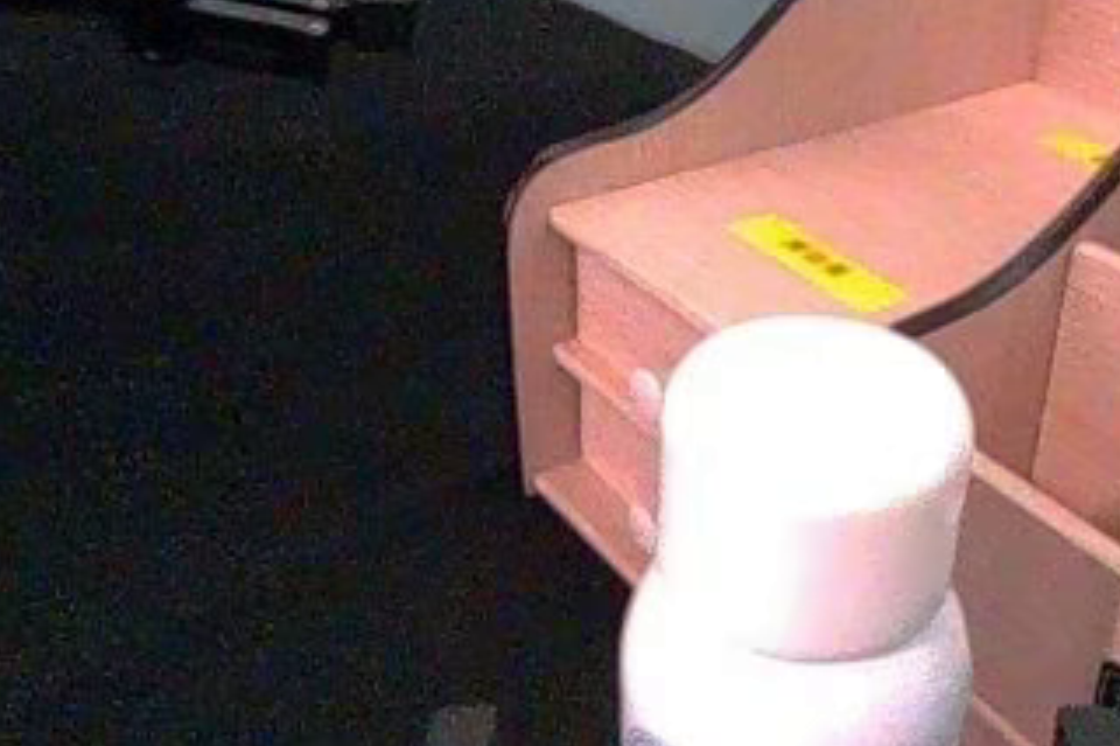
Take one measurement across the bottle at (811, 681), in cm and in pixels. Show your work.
Actual span ≈ 4.1 cm
Edge pixels: (620, 679), (967, 684)
Apparent span = sqrt((967 - 620)^2 + (684 - 679)^2) = 347 px
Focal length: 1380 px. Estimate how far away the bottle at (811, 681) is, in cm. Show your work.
Depth = focal length * actual span / apparent span = 1380 * 4.1 / 347 = 16.3 cm
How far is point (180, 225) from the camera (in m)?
0.50
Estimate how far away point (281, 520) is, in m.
0.36
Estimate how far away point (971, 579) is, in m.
0.24
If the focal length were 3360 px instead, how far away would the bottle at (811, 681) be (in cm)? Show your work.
Depth = focal length * actual span / apparent span = 3360 * 4.1 / 347 = 39.7 cm
